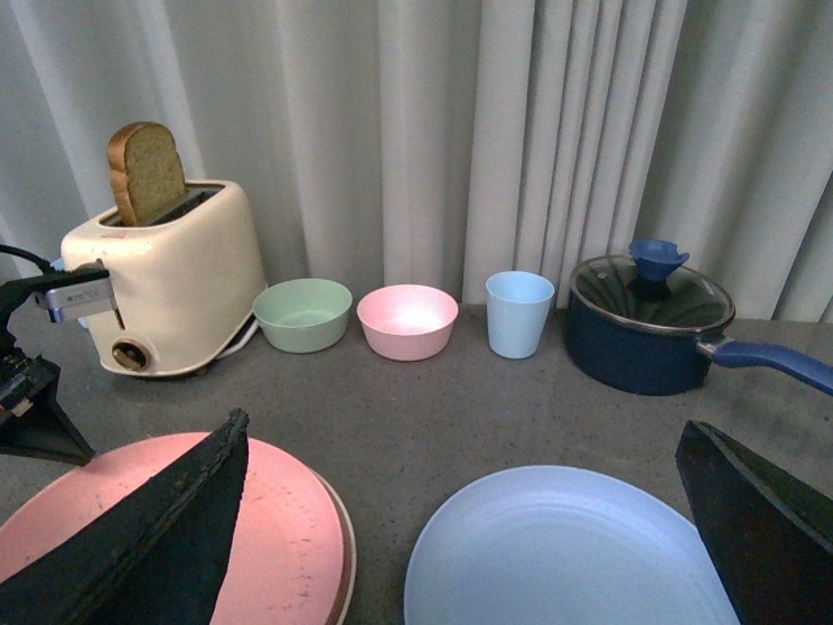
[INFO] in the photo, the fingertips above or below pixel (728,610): above
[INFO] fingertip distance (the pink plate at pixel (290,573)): 31.2 centimeters
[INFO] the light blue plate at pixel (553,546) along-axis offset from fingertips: 17.2 centimeters
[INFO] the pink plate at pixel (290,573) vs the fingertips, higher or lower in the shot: lower
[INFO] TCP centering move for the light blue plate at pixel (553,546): 9.3 centimeters to the right, then 26.9 centimeters down
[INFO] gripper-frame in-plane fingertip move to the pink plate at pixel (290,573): 9.5 centimeters to the left, then 26.0 centimeters down
